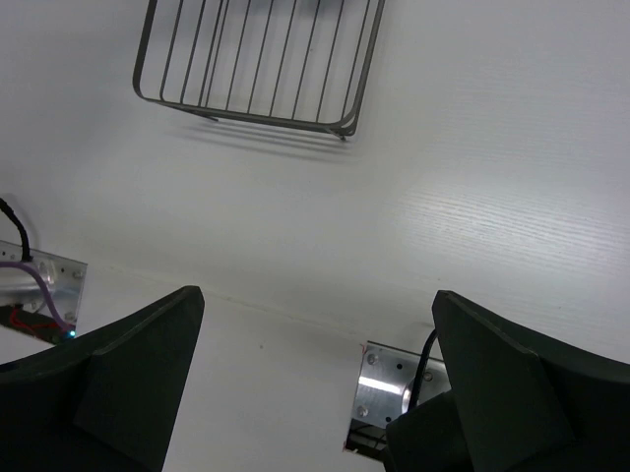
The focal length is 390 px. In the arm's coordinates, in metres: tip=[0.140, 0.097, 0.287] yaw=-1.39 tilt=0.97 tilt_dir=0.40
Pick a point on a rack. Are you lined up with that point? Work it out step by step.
Rack: at (274, 63)
Going straight down, the gripper lands at: (396, 279)
Error right in the image ≈ -0.145 m
Error up in the image ≈ 0.269 m
Image right, in the arm's axes = (cos(yaw), sin(yaw)) = (cos(-1.39), sin(-1.39)) = (0.180, -0.984)
Image up, in the arm's axes = (-sin(yaw), cos(yaw)) = (0.984, 0.180)
Move = error right × image right + error up × image up = -0.145 × (0.180, -0.984) + 0.269 × (0.984, 0.180) = (0.239, 0.191) m
Target = tip + move = (0.140, 0.097) + (0.239, 0.191) = (0.379, 0.288) m
Length of the move = √(0.239² + 0.191²) = 0.306 m
Lined up (within 0.02 m)? 0.306 ≥ 0.02, so no
